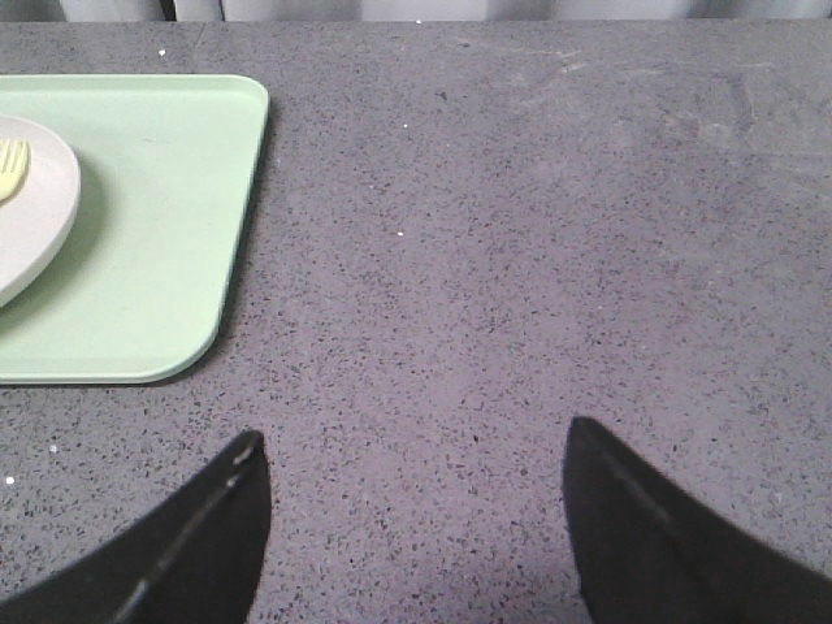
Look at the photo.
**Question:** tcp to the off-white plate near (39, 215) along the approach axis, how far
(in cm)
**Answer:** 29.3 cm

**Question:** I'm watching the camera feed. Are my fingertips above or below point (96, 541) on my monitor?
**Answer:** above

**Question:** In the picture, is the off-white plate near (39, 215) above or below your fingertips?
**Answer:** above

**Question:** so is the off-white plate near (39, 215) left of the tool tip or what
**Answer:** yes

